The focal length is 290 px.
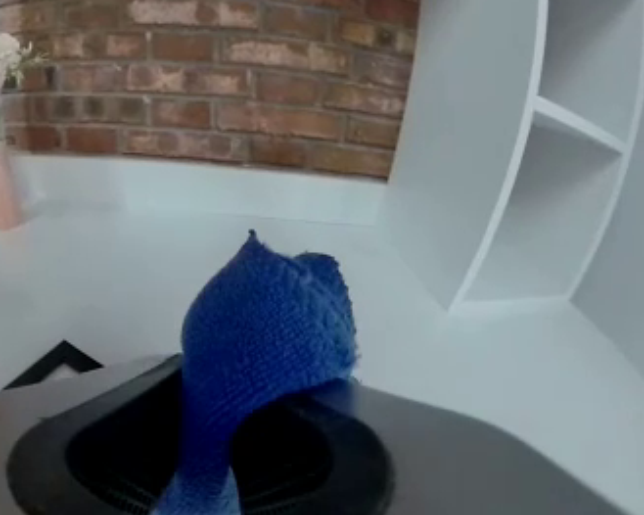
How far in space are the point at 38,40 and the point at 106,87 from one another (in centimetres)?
17.1

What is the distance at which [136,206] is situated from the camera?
0.418 m

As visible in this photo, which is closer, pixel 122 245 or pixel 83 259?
pixel 83 259

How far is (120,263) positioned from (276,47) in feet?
1.414

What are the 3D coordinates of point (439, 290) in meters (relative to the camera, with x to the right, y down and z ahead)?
(0.156, 0.045, 0.414)

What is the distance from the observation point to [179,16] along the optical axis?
13.84 inches

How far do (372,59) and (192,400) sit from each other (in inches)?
23.20

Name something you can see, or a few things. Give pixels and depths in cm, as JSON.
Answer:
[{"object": "cloth", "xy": [257, 341], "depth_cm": 7.9}]

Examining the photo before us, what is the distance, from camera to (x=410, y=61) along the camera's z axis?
0.515m

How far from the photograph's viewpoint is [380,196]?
545 mm

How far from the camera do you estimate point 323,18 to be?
0.430m

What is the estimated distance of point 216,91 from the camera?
0.438 meters

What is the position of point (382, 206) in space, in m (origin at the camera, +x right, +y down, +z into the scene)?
(0.109, -0.088, 0.546)

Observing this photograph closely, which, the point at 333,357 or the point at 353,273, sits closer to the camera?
the point at 333,357

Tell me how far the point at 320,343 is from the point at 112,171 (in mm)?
476

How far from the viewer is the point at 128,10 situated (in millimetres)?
314

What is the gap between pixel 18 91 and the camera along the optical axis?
29.9 centimetres

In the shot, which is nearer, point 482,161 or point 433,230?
point 482,161
